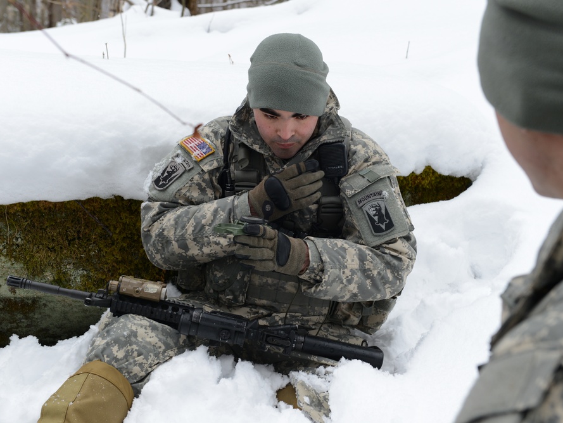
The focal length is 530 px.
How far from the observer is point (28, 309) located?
3175 mm

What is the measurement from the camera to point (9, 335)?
10.5ft

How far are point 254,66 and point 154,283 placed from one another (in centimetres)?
116

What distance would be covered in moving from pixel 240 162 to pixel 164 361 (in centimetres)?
104

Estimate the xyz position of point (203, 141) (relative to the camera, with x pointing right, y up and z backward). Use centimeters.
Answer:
(-41, 36, -278)

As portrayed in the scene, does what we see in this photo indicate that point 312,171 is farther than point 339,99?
No

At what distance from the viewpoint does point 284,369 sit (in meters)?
2.71

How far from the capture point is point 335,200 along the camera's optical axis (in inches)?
108

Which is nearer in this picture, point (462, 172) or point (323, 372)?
point (323, 372)

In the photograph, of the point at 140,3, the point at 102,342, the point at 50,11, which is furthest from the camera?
the point at 50,11

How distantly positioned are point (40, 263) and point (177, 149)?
108 centimetres

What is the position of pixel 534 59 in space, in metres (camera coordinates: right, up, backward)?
(0.43, 0.26, -0.89)

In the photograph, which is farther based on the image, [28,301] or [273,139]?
[28,301]

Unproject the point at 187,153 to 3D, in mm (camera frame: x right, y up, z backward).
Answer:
(-486, 300, -2746)

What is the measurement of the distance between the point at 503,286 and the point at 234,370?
1.43 m

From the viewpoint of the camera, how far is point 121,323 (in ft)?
8.32

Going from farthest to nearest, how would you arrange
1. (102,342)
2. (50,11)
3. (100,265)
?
1. (50,11)
2. (100,265)
3. (102,342)

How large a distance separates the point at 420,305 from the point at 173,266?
4.55 ft

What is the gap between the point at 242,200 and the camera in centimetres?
260

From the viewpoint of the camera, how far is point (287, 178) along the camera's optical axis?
2.56m

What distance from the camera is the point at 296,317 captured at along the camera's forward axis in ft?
9.13

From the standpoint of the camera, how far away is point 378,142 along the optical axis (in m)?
3.29

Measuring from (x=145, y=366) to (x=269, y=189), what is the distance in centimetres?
99
